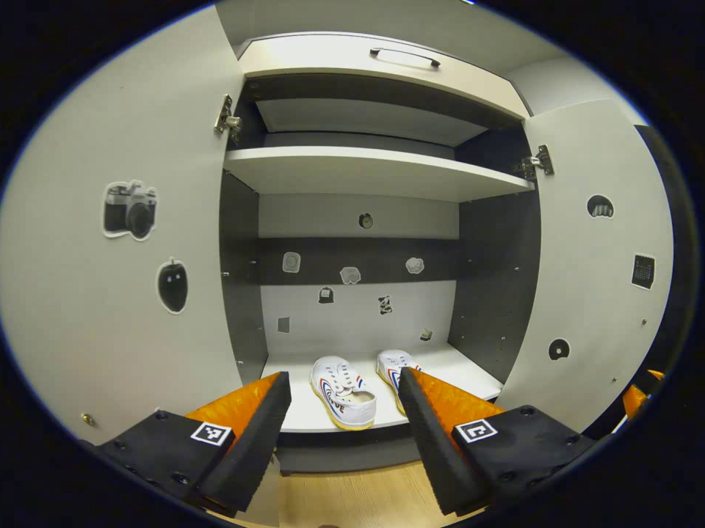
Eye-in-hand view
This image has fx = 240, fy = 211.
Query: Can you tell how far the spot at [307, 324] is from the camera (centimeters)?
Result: Roughly 56.5cm
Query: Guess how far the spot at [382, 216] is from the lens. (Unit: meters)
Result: Roughly 0.559m
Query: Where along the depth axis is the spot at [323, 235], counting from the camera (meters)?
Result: Roughly 0.544m
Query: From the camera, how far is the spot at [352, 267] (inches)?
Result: Roughly 22.1in
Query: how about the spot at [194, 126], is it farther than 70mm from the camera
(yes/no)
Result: Yes
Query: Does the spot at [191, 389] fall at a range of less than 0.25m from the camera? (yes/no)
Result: Yes
